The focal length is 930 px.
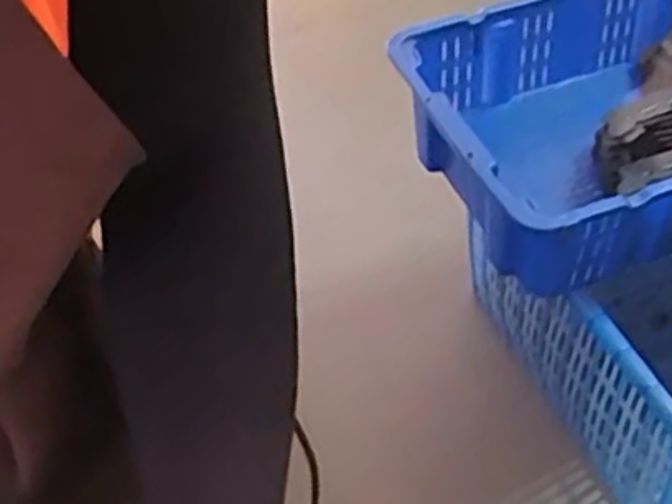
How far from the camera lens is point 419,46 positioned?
52.45 inches

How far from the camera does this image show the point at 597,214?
112.4 cm

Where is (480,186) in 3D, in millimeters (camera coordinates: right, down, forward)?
(192, -87, 1235)

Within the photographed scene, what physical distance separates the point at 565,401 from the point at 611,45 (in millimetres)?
602

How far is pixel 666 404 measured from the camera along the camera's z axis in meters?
1.104

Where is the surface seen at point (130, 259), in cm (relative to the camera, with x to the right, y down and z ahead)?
(-9.6, 0.4, 45.2)

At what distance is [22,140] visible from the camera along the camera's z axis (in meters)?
0.254

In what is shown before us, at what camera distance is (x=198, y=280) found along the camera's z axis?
17.43 inches

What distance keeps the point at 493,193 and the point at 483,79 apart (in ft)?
1.191

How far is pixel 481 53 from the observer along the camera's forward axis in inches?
57.40

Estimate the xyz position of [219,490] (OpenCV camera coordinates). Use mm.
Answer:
(-55, 113, 443)

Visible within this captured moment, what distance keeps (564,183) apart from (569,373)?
0.298 metres

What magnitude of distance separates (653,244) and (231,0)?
1035 millimetres

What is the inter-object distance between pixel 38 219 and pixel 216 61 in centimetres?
15.9

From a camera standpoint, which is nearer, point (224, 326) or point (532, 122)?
point (224, 326)

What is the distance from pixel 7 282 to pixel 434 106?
3.304ft

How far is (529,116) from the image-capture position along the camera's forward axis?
60.00 inches

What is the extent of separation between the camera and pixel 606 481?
1.407 m

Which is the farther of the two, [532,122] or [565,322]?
[532,122]

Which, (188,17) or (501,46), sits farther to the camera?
(501,46)

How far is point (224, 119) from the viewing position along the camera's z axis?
41.6cm

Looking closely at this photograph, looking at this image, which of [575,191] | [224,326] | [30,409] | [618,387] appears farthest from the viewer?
[575,191]

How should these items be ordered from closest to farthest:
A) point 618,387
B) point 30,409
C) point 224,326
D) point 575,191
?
point 30,409 < point 224,326 < point 618,387 < point 575,191
